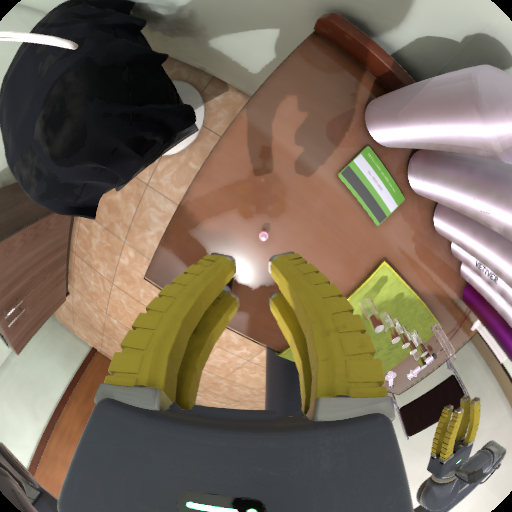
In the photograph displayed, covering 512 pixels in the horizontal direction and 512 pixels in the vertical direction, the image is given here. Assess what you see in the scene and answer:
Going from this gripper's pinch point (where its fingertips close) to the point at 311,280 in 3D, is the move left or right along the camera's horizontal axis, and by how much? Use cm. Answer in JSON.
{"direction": "right", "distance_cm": 3.1}

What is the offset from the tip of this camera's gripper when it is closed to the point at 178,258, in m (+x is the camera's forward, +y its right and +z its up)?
(0.125, -0.103, 0.016)

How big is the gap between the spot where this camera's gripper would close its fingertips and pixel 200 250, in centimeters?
14.0

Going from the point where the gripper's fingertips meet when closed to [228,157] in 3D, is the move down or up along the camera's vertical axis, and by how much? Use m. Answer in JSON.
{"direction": "up", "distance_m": 0.127}

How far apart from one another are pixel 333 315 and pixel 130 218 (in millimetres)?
1227

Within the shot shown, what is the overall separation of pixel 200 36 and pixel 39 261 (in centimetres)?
137.8

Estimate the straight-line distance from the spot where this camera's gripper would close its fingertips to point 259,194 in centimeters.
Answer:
12.2

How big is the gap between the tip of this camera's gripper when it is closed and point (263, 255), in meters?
0.120

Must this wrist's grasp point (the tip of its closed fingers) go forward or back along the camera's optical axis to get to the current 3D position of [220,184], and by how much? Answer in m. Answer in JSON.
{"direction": "forward", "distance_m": 0.079}

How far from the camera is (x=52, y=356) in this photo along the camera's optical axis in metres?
1.282

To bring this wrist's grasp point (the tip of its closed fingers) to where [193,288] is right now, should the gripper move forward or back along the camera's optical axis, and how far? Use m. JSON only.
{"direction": "back", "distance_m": 0.041}

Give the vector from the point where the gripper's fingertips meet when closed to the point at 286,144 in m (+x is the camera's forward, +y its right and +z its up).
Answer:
(0.056, 0.035, 0.139)

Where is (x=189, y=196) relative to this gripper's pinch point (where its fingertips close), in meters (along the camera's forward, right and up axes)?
(0.086, -0.076, 0.090)

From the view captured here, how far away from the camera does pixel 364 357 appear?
61mm

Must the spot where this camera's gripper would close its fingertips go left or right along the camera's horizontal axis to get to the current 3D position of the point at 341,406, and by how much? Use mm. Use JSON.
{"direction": "right", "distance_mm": 26}

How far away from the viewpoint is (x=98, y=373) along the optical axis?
156.0cm

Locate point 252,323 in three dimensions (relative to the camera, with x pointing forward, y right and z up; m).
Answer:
(0.319, -0.006, -0.107)

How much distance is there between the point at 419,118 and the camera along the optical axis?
9.5 centimetres

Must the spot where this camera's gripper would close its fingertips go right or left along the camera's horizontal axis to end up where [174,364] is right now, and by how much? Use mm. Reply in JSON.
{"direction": "left", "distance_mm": 30}

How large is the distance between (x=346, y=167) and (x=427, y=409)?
1.527m
